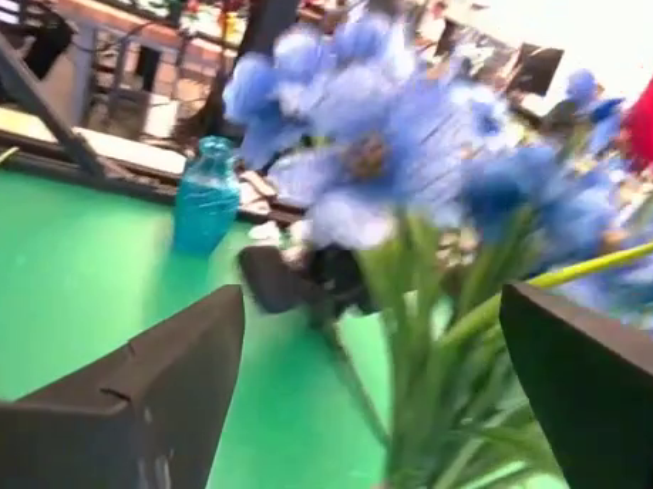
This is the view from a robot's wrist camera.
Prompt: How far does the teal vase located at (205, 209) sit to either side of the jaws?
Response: Something like 139 millimeters left.

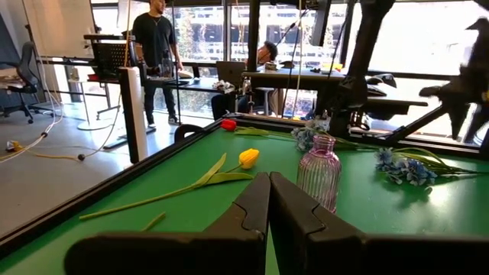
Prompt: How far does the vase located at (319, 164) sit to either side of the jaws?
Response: Something like 92 millimeters right.

